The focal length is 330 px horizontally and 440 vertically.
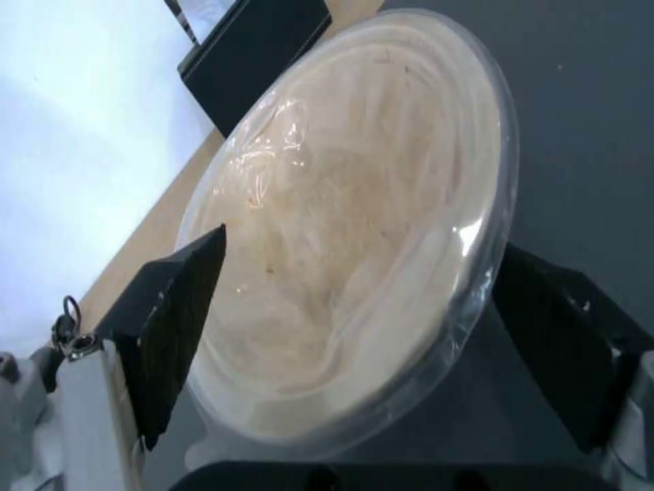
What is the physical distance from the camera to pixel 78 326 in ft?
1.656

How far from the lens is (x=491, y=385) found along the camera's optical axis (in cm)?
13.3

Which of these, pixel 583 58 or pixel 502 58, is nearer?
pixel 583 58

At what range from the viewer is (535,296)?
0.096 metres

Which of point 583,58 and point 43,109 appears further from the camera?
point 43,109

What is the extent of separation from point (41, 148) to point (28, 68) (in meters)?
0.087

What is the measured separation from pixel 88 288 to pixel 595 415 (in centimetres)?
71.4

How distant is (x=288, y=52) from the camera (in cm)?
45.8

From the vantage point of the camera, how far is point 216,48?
421 millimetres

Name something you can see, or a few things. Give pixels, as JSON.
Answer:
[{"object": "bowl", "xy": [354, 224]}]

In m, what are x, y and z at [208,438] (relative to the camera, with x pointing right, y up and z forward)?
(-0.074, -0.092, 0.207)

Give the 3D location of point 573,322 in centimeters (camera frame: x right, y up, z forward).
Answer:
(6.3, -1.5, 8.3)

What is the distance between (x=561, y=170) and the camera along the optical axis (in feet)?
0.519

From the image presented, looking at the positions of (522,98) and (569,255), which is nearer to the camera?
(569,255)

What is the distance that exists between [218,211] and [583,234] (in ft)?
0.611

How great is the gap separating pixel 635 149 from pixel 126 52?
61.8 cm

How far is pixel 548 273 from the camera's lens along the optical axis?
9.3 centimetres

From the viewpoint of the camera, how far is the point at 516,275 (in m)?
0.103
